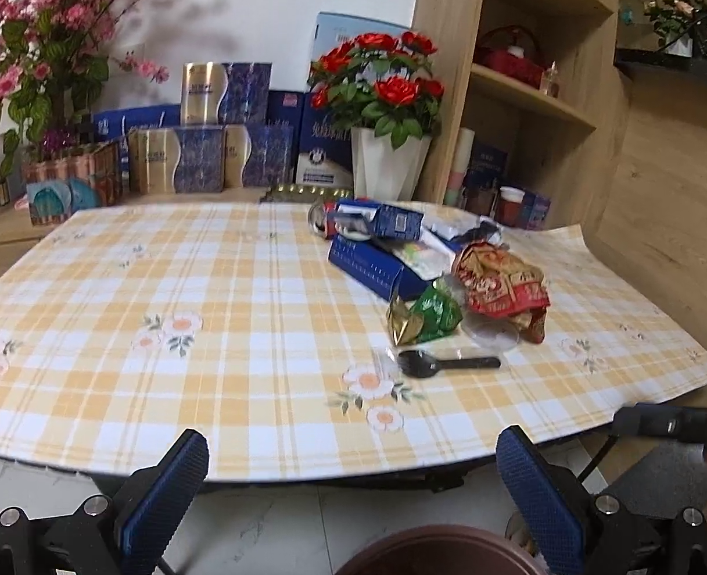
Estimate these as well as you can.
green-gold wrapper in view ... yes
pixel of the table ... 120,360
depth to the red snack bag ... 13.0 in
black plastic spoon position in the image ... 445,363
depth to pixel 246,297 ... 13.9 in
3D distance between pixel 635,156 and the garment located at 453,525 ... not in this picture
